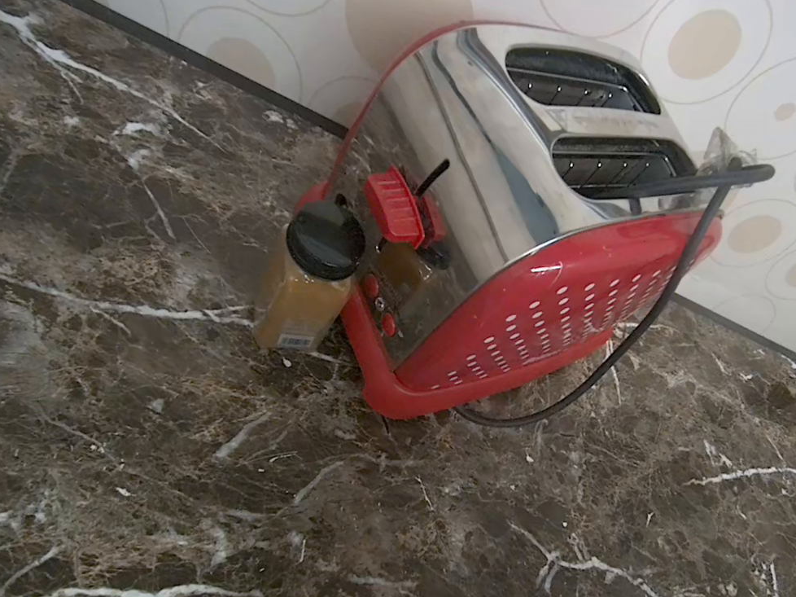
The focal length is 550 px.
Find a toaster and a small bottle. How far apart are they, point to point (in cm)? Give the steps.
Toaster: at (512, 124), depth ≈ 29.6 cm
Small bottle: at (306, 283), depth ≈ 31.2 cm
Difference in the image plane ≈ 14.0 cm
Depth difference = 31.2 - 29.6 = 1.6 cm
Straight-line distance = √(difference in the image plane² + depth difference²) = √(14.0² + 1.6²) = 14.1 cm
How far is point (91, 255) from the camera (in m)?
0.341
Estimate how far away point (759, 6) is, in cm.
44.0
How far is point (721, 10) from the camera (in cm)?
44.4
